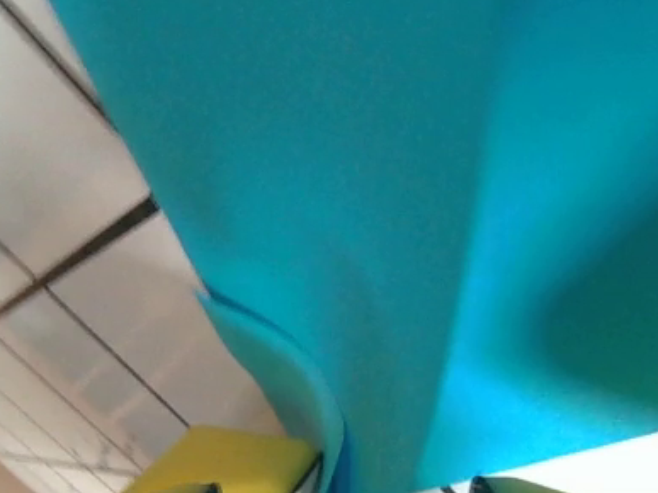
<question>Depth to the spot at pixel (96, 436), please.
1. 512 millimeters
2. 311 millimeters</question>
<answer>2</answer>
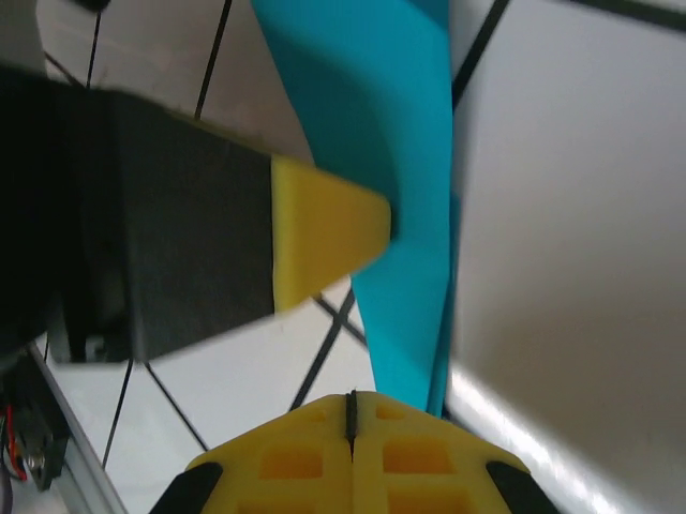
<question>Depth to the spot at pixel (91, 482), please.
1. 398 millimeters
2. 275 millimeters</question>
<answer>2</answer>
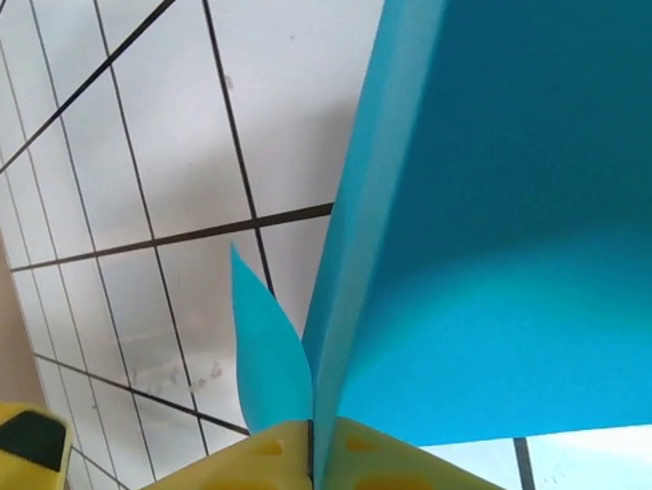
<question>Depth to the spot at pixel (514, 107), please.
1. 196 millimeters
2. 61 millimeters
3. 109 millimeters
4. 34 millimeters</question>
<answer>3</answer>
